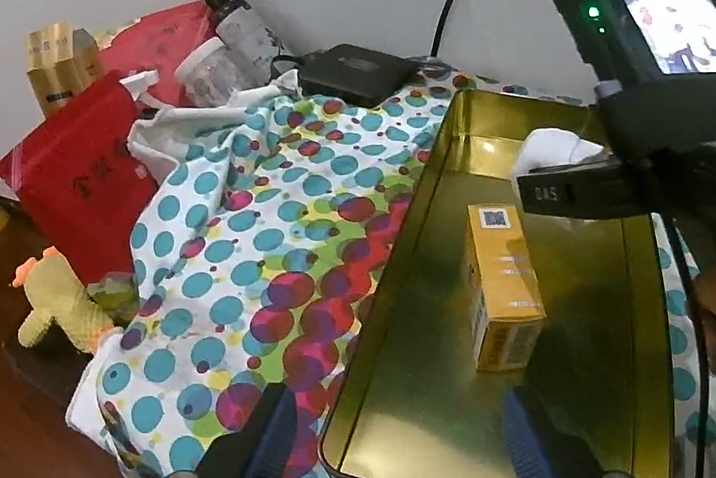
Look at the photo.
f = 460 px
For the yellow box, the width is 3 cm.
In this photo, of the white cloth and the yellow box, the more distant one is the white cloth.
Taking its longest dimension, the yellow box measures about 10 cm.
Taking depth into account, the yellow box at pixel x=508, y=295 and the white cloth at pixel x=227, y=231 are 23 cm apart.
